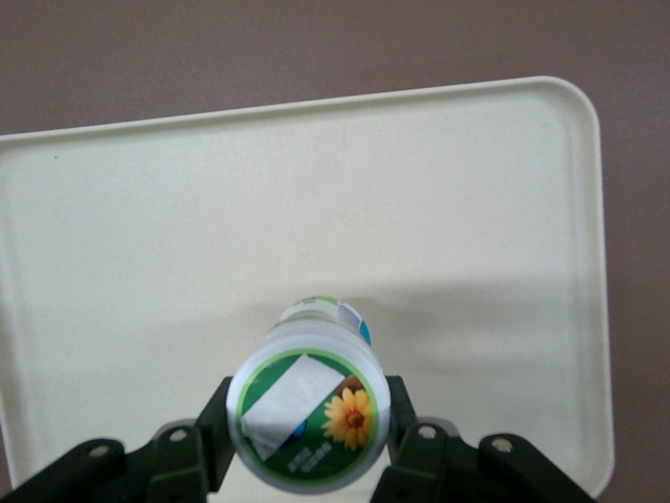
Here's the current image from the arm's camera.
1. Which sits further from the lens, the green gum @ [309, 419] or the spot at [129, 227]?
the spot at [129, 227]
2. How much distance separates the camera from the spot at [475, 21]?
about 9.7 inches
3. Please determine how far apart the green gum @ [309, 419] and the spot at [475, 21] are.
about 9.7 inches
4. Depth to the spot at [180, 51], please.
about 9.9 inches
5. What distance separates the spot at [293, 147] from the camera?
about 10.0 inches
